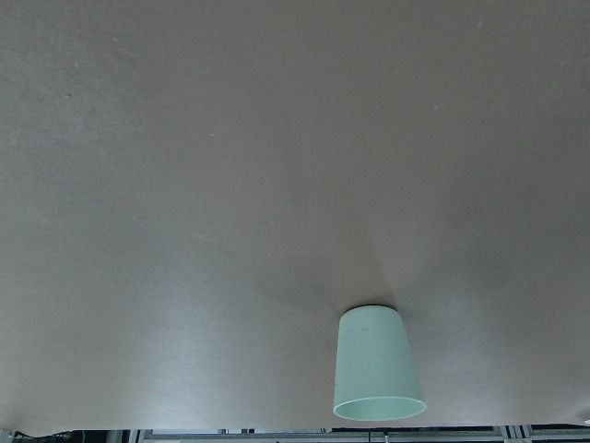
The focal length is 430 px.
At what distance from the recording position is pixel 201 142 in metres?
0.232

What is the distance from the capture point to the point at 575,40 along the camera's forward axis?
184 mm

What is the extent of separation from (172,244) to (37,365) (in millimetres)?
349

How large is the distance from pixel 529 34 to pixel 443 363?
0.417 m

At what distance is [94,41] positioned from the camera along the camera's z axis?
185mm

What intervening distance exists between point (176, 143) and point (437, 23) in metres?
0.140

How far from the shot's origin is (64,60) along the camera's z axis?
0.193 metres

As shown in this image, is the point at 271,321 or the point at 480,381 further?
the point at 480,381

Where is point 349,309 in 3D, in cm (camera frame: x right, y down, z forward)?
(5.0, 7.9, 39.4)

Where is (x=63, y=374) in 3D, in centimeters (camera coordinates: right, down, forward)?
(-29.8, 19.2, 54.8)

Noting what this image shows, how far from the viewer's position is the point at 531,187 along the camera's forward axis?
26.0 centimetres

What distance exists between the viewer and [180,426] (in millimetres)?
787

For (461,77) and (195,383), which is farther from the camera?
(195,383)

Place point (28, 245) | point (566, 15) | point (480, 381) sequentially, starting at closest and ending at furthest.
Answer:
point (566, 15)
point (28, 245)
point (480, 381)

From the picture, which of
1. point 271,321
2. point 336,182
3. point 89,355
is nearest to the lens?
point 336,182

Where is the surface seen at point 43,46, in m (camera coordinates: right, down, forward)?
(-0.111, -0.078, 0.187)

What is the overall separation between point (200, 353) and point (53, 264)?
8.11 inches

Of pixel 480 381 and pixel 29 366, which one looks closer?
pixel 29 366

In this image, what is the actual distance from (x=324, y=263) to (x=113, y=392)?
1.479ft

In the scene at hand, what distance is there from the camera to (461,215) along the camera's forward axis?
11.10 inches

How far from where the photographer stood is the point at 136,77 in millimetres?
200

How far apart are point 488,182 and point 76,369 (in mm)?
517

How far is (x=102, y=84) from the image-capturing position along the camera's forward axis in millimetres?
203
